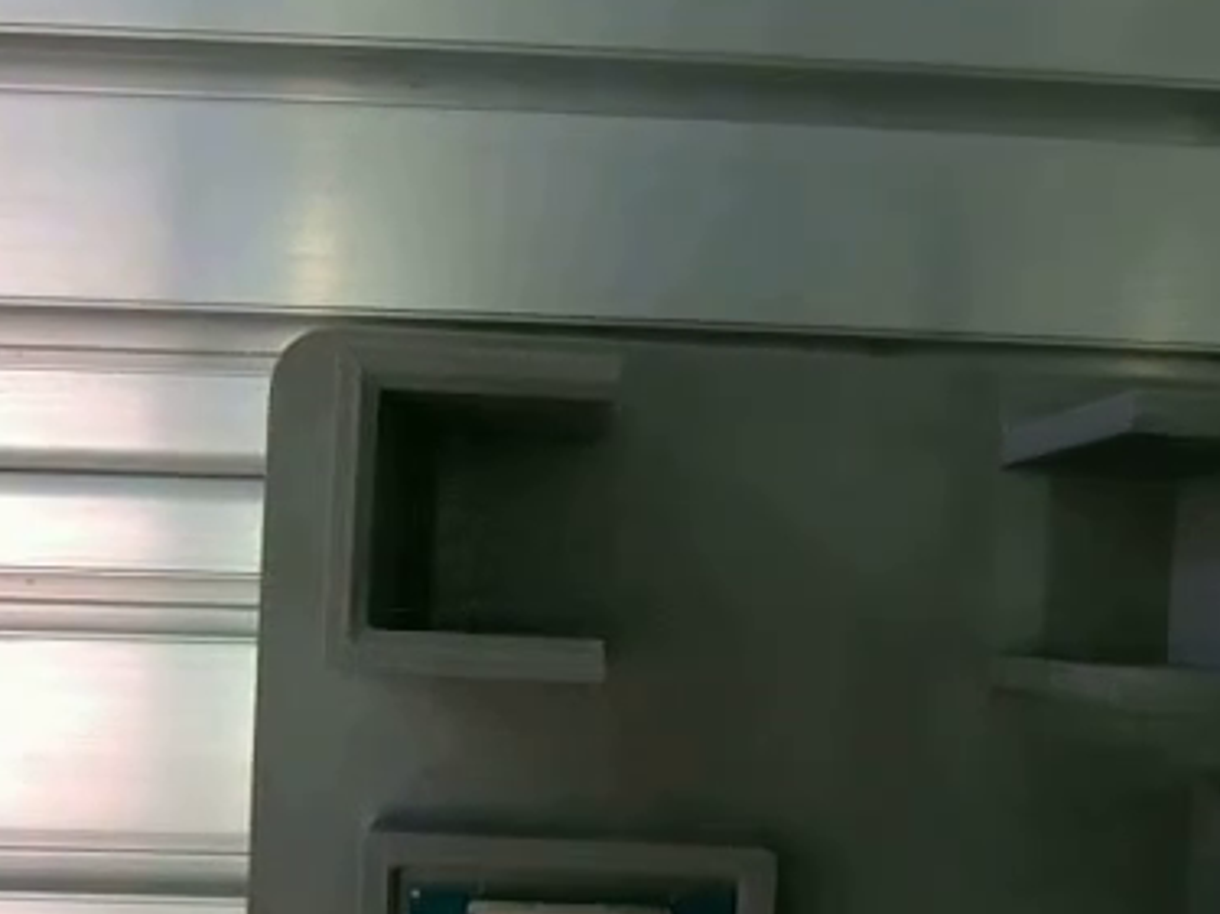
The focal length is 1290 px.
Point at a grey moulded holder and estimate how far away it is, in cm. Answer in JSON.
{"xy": [473, 518], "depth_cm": 18.8}
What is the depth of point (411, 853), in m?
0.18
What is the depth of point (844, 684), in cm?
19.1
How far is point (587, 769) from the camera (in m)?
0.19
